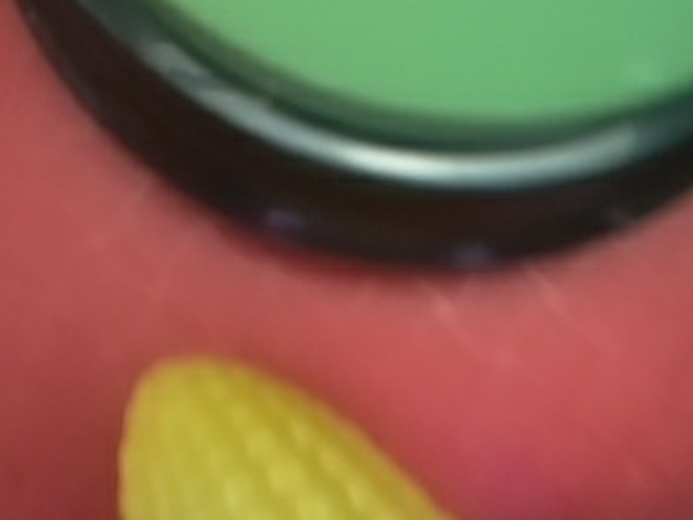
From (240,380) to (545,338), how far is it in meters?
0.035

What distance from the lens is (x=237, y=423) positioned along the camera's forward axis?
0.072m

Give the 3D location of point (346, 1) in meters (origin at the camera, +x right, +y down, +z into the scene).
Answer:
(0.000, -0.018, 0.062)

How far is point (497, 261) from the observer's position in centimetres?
8.8

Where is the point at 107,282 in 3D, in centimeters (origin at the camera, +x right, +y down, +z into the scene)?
(-2.5, 0.2, 9.1)

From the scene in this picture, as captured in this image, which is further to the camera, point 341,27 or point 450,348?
point 450,348

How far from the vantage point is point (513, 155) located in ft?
0.224

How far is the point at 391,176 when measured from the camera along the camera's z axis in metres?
0.070

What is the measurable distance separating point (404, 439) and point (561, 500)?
18 millimetres

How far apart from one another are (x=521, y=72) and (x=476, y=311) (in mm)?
36

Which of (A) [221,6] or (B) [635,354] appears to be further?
(B) [635,354]

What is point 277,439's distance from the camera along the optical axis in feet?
0.234

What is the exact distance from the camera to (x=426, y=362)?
9.2cm

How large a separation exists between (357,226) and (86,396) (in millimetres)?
34

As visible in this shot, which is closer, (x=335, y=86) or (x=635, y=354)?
(x=335, y=86)

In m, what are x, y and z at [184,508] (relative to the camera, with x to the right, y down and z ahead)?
(-0.013, 0.020, 0.069)

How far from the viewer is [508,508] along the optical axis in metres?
0.091

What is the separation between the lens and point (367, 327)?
0.092 metres

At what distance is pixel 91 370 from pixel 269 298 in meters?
0.020

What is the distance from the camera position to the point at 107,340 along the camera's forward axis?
3.57 inches
